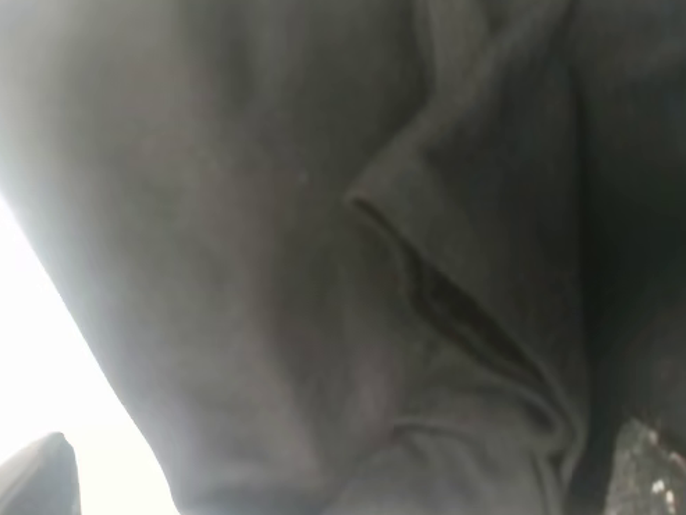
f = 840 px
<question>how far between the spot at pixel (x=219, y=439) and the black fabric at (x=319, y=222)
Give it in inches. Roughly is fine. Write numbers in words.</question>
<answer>Two inches.</answer>
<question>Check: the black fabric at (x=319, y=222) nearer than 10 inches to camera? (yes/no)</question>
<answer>Yes.</answer>
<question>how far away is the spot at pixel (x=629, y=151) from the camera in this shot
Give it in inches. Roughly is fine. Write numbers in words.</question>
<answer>Six inches.</answer>
